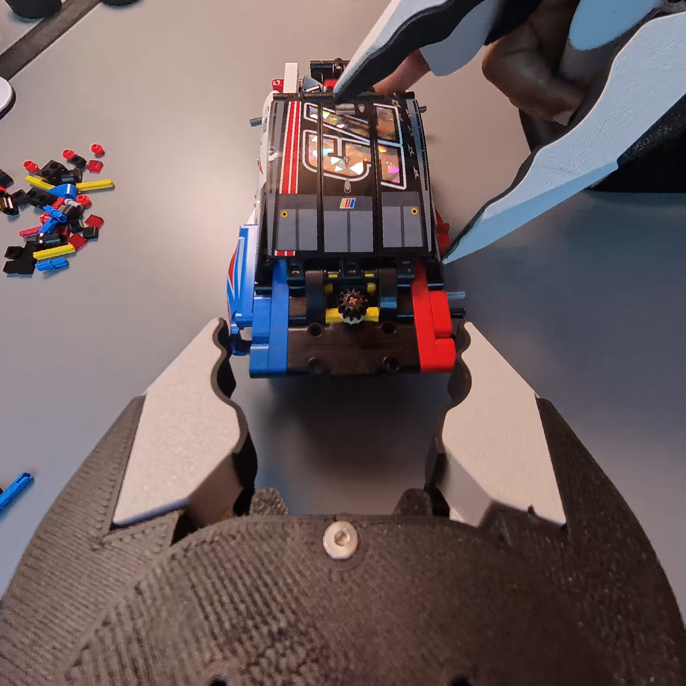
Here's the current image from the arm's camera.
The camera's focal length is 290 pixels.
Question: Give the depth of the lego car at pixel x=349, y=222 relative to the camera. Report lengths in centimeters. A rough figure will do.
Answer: 12

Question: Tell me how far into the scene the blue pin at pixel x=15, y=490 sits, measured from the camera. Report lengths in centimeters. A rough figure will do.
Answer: 14

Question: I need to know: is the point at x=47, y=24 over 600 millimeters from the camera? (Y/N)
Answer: N.

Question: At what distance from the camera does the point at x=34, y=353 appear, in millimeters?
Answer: 168

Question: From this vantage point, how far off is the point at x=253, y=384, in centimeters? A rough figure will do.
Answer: 17

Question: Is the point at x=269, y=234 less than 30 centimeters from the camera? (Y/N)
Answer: Y.

